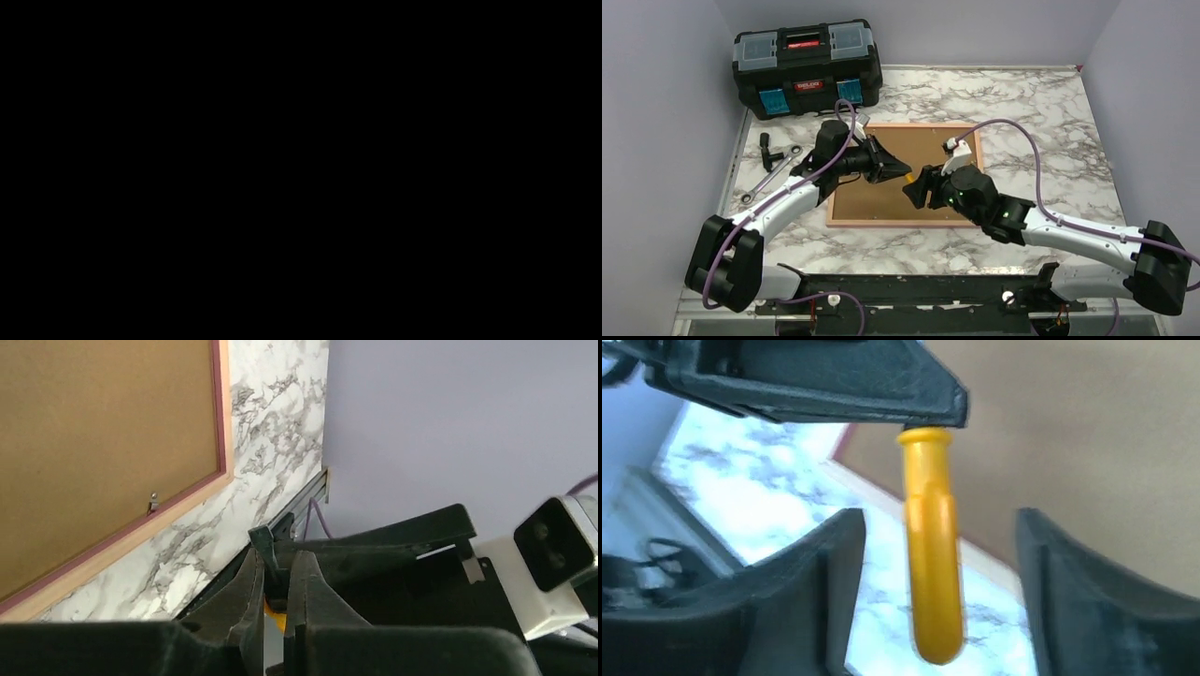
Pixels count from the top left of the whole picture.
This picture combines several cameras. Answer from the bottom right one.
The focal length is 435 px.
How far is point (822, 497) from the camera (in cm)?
40.5
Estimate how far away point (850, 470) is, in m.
0.381
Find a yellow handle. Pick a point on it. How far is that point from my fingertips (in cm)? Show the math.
Where the fingertips would meet: at (940, 518), depth: about 14.9 cm
Yellow handle: at (931, 560), depth: about 13.0 cm
Ahead = object depth - fingertip depth = 13.0 - 14.9 = -1.9 cm
Right of the fingertips: about -0.2 cm
Down from the fingertips: about 1.0 cm
Total distance = sqrt(ahead^2 + right^2 + down^2) = sqrt((-1.9)^2 + (-0.2)^2 + 1.0^2) = 2.2 cm
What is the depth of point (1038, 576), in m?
0.109
